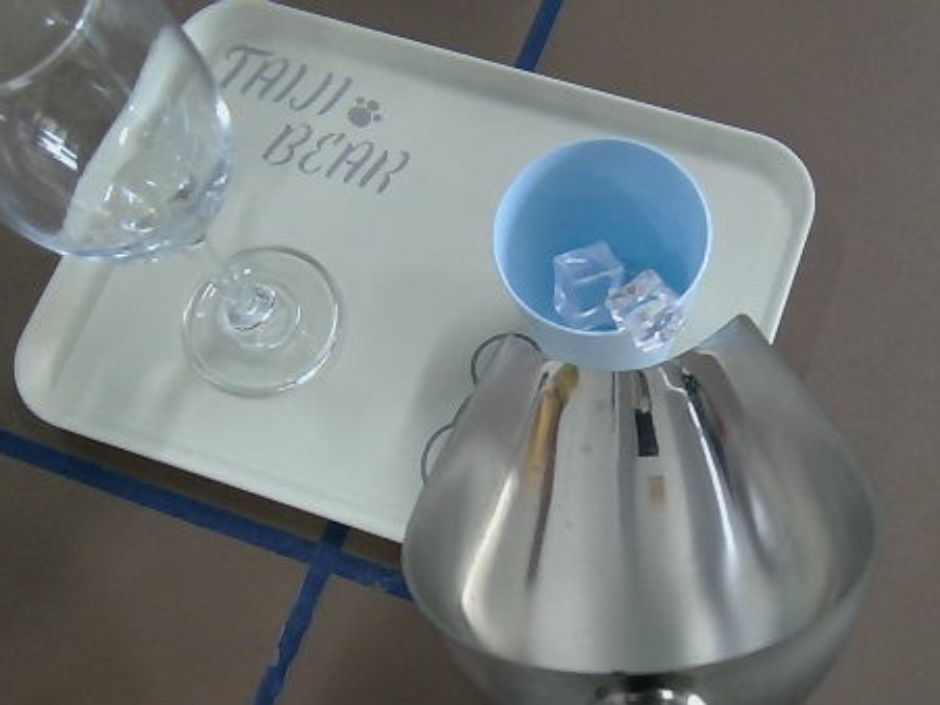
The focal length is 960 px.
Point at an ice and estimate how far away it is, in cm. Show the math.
Pixel: (588, 272)
Edge pixels: (556, 286), (623, 283)
Size in the image = sqrt((623 - 556)**2 + (286 - 283)**2) = 67 px
Actual size ~ 2.7 cm
Depth = focal length * actual size / size in the image = 960 * 2.7 / 67 = 38.7 cm
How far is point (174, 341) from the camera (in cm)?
42.6
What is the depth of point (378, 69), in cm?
45.7
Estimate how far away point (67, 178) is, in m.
0.267
